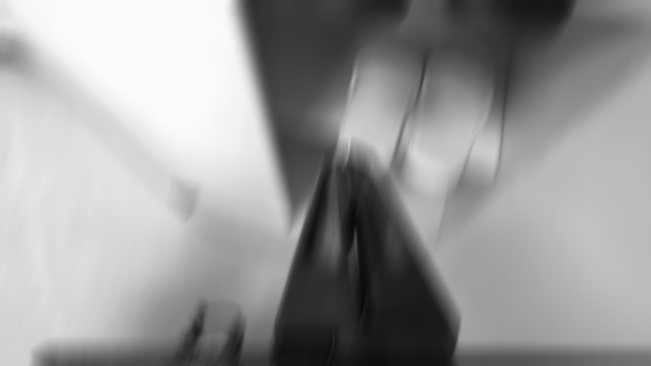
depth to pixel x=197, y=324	0.684 m.
